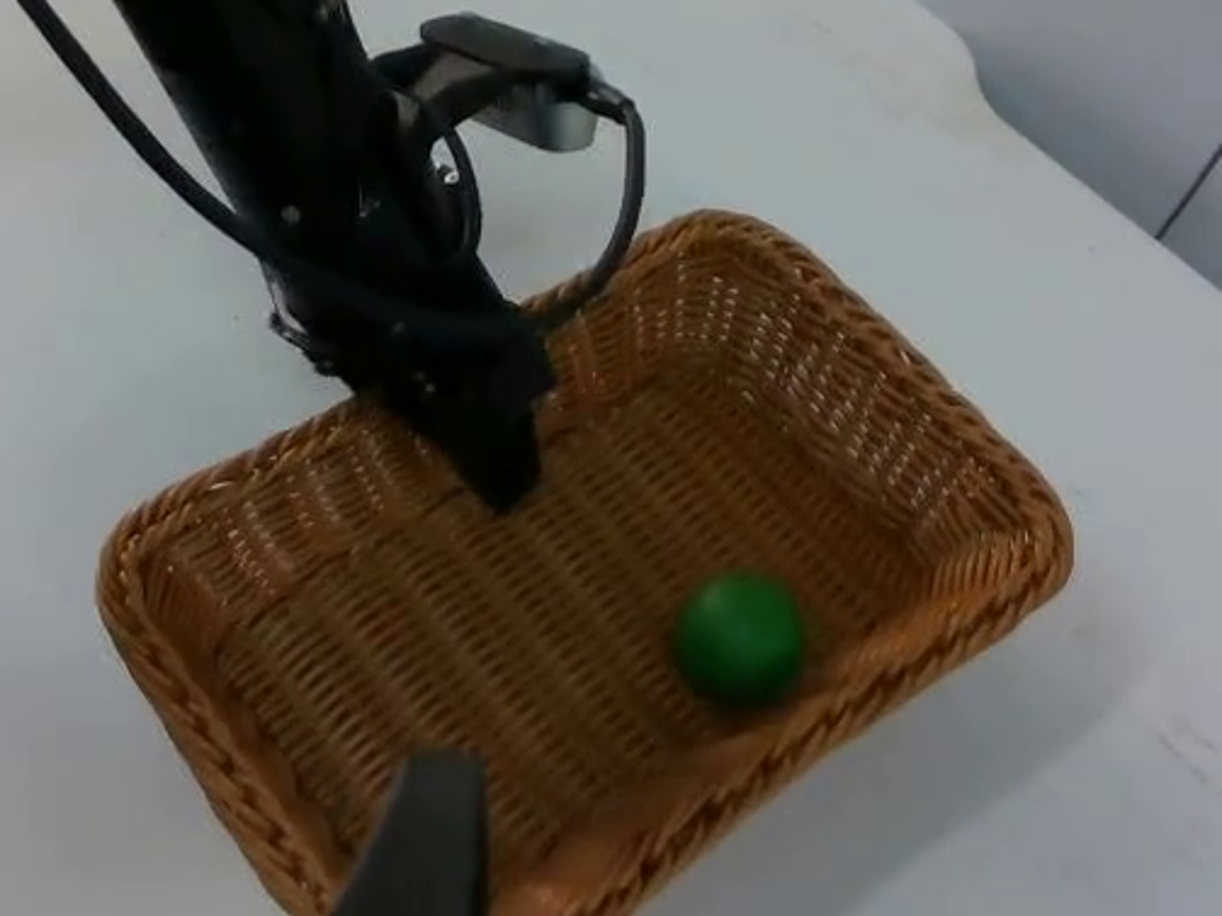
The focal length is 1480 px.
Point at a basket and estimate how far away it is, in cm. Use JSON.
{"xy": [317, 606], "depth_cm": 52.5}
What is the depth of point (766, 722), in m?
0.496
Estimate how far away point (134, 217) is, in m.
0.628
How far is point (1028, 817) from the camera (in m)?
0.517
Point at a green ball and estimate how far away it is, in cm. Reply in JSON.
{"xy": [739, 640], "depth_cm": 49.2}
